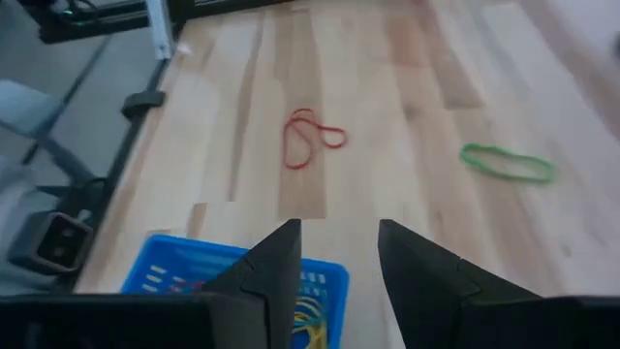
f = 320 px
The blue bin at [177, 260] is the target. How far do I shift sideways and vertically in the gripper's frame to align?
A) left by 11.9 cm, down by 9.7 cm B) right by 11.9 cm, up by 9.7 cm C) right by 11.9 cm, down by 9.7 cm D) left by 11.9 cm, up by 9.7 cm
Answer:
A)
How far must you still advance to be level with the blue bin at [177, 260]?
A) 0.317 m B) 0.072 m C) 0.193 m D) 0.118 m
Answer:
D)
